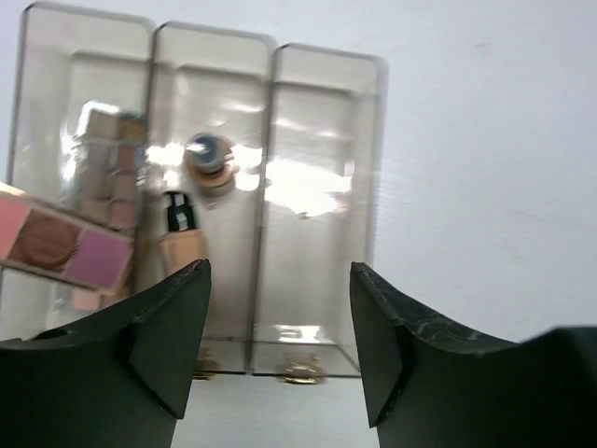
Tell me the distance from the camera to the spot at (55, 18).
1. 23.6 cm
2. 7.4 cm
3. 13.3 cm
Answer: 1.
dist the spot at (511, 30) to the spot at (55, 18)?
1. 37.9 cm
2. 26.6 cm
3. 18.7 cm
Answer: 1.
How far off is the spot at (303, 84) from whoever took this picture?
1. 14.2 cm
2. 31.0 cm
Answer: 2.
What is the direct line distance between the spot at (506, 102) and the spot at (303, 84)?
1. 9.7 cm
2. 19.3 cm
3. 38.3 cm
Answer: 2.
